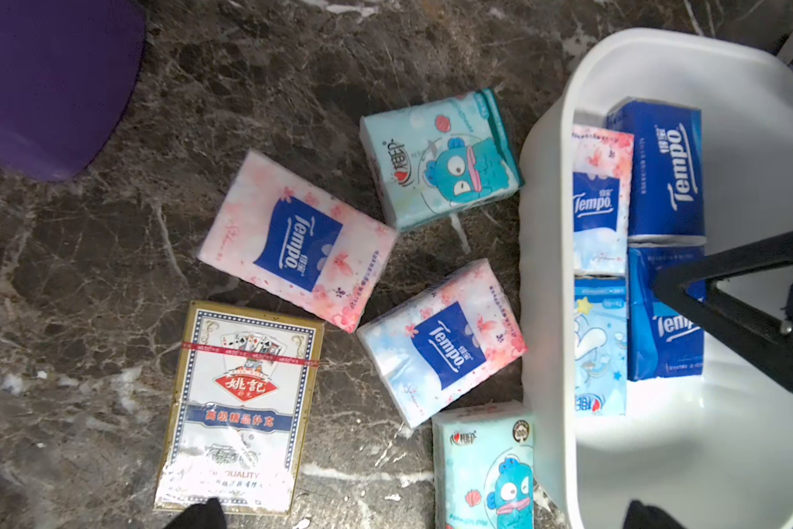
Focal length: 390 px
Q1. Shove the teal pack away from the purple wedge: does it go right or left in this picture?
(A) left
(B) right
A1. B

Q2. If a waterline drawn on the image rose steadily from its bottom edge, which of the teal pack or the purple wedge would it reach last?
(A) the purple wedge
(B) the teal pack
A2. A

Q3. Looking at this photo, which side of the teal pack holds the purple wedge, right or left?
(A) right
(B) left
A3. B

